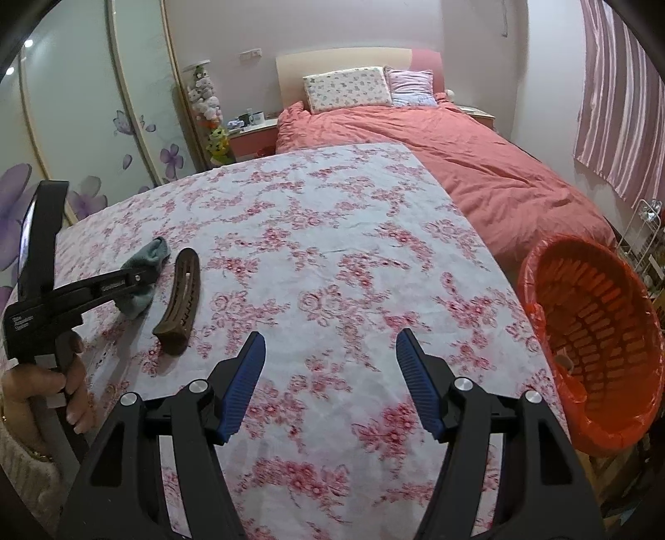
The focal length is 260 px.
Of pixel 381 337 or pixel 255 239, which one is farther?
pixel 255 239

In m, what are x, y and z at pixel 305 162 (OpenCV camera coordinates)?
(-0.045, -0.176, 0.388)

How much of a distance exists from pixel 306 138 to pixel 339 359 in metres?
1.352

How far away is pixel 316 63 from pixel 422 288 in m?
2.196

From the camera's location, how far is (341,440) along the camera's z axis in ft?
0.412

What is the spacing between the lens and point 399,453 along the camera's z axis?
11.6cm

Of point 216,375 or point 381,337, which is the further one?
point 381,337

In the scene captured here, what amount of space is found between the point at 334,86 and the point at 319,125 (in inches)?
22.37

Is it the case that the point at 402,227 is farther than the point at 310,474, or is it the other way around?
the point at 402,227

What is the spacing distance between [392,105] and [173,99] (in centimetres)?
180.0

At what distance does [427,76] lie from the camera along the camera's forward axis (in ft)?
5.437

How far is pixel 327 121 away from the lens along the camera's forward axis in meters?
1.469

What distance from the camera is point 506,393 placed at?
127 millimetres

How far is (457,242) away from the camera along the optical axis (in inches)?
9.00

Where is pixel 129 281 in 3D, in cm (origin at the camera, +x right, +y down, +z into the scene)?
(-18.0, 0.9, 17.4)

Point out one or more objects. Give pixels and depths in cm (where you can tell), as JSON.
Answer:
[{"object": "orange basket", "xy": [594, 339]}, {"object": "coral duvet", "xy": [478, 166], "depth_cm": 91.1}, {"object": "bedside table", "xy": [249, 128], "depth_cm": 172.9}]

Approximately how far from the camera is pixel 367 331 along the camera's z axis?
0.175 m

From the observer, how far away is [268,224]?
0.901 feet
